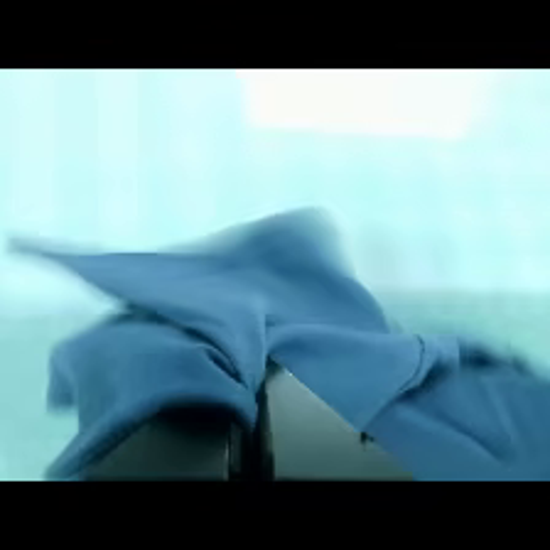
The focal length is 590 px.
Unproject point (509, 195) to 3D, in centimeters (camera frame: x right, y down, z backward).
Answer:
(32.1, -11.4, -74.7)

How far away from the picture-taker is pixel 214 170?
0.627 m

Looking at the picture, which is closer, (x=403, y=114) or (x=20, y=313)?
(x=20, y=313)

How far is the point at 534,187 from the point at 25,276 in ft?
2.051

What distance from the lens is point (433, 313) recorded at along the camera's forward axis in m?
0.647

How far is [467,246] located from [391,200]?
0.350 feet

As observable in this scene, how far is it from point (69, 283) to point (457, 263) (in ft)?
1.406

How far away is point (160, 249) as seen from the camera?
576mm

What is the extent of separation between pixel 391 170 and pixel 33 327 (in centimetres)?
44.1

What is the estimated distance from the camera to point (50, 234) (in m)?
0.550

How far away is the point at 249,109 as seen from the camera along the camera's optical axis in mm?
670

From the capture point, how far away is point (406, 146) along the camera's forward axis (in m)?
0.722

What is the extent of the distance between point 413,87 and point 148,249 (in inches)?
16.43

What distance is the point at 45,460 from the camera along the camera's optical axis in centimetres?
47.8

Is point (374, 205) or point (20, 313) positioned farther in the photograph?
point (374, 205)

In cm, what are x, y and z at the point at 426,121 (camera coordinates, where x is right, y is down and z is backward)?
(21.4, -20.6, -74.2)

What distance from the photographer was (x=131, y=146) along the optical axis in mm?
607

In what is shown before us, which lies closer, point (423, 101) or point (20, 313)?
point (20, 313)

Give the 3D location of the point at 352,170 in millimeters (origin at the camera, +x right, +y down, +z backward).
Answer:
(112, -133, -685)

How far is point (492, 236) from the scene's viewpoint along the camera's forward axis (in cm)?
71.3

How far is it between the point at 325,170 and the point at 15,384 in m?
0.395
